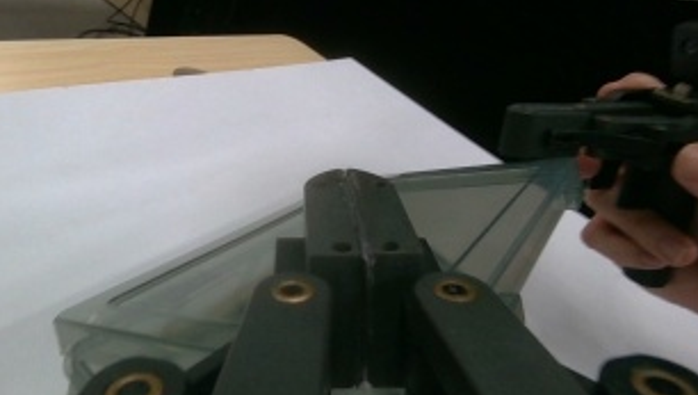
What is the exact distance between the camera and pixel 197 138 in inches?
14.02

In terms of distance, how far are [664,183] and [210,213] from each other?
24.5cm

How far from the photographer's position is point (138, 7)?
1.76 m

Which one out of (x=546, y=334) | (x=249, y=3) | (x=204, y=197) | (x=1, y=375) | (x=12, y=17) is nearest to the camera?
(x=1, y=375)

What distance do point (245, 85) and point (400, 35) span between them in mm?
734

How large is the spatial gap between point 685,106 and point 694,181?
0.138 feet

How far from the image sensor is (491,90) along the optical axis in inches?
40.11

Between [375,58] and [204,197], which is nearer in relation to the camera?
[204,197]

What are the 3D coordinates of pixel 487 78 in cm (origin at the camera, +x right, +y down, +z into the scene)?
(27.3, -23.9, 102.0)

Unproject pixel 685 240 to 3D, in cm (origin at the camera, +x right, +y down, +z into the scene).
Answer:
(16.2, 2.1, 25.8)

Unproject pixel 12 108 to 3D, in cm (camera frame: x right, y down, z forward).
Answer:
(-21.2, -5.6, 28.8)

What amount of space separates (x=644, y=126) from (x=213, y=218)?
0.23 meters

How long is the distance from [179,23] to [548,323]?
4.284 ft

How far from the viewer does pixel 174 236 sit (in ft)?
0.89

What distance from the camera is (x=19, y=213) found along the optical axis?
0.23m

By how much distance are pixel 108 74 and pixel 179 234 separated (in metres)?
0.22

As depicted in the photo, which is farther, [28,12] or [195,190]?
[28,12]

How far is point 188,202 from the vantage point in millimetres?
298

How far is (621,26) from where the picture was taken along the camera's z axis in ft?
2.88

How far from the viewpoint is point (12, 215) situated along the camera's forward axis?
0.757 feet

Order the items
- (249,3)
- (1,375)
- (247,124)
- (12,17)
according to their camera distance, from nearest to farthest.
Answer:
(1,375) → (247,124) → (249,3) → (12,17)

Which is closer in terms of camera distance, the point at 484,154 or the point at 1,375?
the point at 1,375

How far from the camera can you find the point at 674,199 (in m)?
0.27
